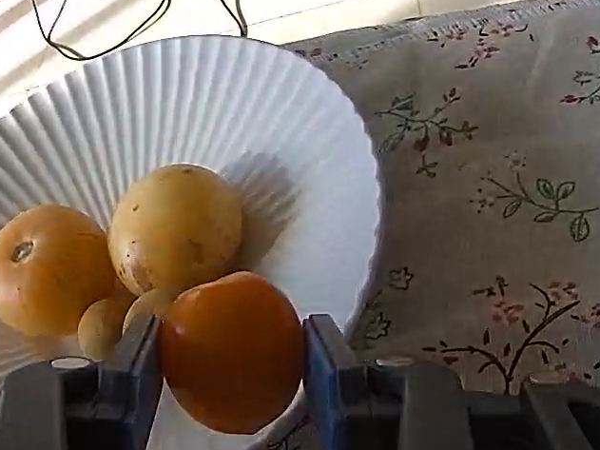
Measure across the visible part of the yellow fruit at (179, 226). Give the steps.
Physical size: about 4.5 cm
Edges: (108, 235), (241, 220)
Apparent size = sqrt((241 - 108)^2 + (235 - 220)^2) = 134 px
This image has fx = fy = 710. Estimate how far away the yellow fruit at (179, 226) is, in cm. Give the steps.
Distance = focal length * physical size / apparent size = 710 * 4.5 / 134 = 23.8 cm
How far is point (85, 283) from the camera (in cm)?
24.1
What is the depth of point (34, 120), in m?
0.312
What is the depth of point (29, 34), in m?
1.163
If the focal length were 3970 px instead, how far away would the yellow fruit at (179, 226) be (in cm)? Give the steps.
Distance = focal length * physical size / apparent size = 3970 * 4.5 / 134 = 133.3 cm
